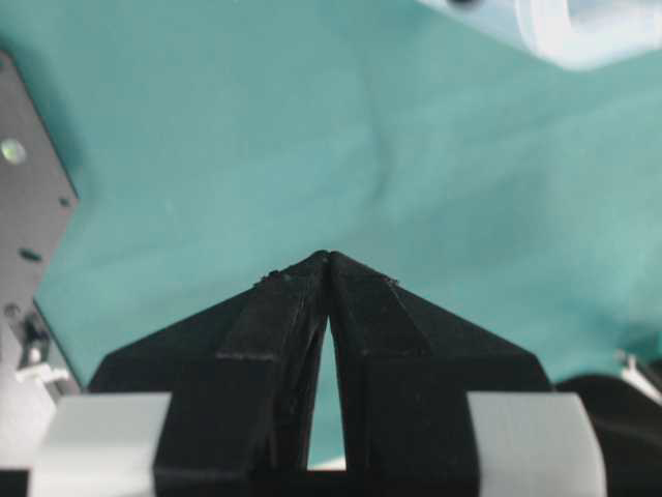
Query: How much distance lies between pixel [211, 151] and pixel [554, 50], point to point? Report lengths in centimetres. No need to be exact.
Result: 22
Query: For pixel [273, 56] and pixel [554, 50], which is farther from the camera?
Result: pixel [273, 56]
Query: what is distance of pixel [211, 151] to the camera
Report lengths in centimetres. No need to be exact.
Result: 41
Query: Give me the range from the camera to pixel [208, 207]. Report lengths in centimetres. No need to be exact.
Result: 42
